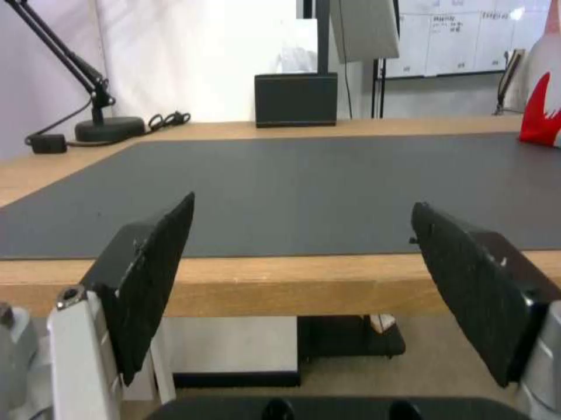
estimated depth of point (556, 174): 33.9 cm.
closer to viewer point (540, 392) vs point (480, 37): Point (540, 392).
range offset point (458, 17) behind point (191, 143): 195.0 cm.
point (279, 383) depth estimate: 111.4 cm.
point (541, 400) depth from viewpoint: 6.8 cm.
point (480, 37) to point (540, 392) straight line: 328.8 cm.
